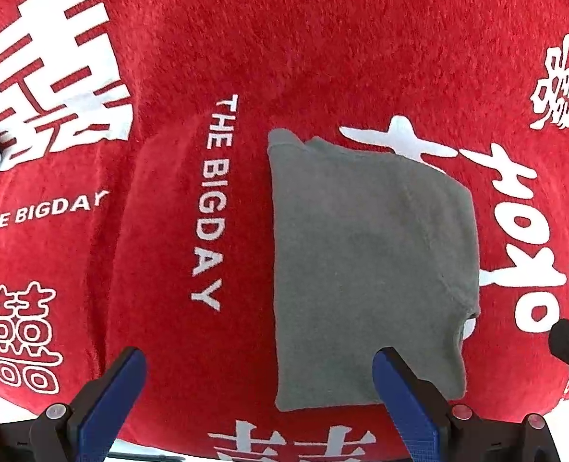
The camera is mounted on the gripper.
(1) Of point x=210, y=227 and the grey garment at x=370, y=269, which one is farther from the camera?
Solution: Point x=210, y=227.
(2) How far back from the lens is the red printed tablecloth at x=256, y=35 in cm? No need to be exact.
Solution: ~32 cm.
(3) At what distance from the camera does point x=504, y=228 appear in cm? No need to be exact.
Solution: ~35 cm.
